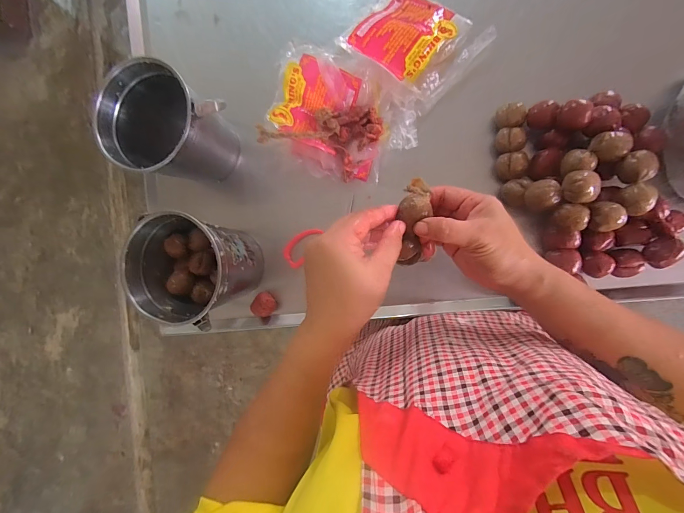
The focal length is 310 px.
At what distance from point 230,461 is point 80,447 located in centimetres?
190.2

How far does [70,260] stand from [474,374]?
1945mm

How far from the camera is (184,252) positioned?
1.368 ft

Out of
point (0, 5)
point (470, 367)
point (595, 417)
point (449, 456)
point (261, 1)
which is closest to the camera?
point (595, 417)

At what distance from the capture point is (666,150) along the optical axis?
358 mm

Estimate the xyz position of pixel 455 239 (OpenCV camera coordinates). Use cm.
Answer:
(9.7, -1.5, 26.1)

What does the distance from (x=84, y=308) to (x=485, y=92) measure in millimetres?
1929

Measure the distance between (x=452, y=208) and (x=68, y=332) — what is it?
6.388 feet

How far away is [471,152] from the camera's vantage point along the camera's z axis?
0.429 meters

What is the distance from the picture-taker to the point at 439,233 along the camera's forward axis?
26.5 cm

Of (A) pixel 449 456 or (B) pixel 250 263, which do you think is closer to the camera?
(A) pixel 449 456

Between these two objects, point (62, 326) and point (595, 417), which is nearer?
point (595, 417)

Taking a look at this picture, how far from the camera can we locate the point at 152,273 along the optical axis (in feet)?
1.341

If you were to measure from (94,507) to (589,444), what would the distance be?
7.144ft

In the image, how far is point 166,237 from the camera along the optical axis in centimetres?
41.1

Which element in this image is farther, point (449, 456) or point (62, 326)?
point (62, 326)

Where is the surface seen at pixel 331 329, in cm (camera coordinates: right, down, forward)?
(-0.9, 5.7, 24.2)

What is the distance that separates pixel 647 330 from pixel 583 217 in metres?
0.142

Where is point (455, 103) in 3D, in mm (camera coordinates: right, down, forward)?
(157, -212, 425)

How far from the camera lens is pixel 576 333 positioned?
26.4 centimetres

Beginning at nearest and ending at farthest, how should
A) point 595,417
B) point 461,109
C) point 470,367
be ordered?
point 595,417, point 470,367, point 461,109

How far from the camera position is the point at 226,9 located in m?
0.493

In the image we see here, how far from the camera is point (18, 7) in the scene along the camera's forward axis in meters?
1.466
